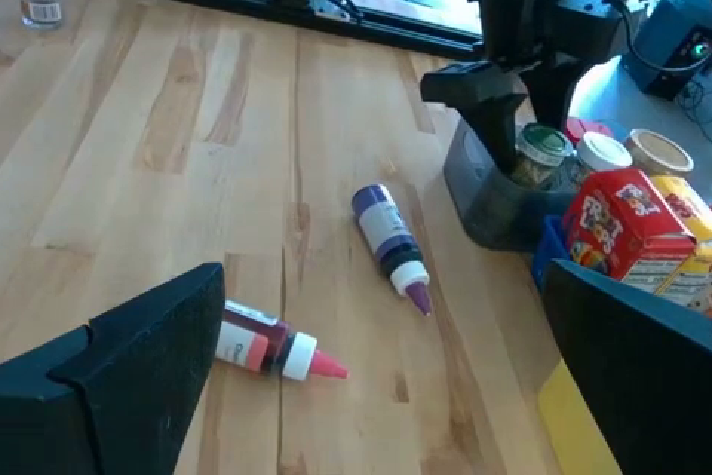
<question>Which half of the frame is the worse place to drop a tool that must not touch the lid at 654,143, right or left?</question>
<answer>right</answer>
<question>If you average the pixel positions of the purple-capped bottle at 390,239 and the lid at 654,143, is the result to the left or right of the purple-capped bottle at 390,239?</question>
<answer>right</answer>
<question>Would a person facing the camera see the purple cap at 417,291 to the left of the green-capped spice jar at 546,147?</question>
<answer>no</answer>
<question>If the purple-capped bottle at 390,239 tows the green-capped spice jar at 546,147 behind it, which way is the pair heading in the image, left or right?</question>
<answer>left</answer>
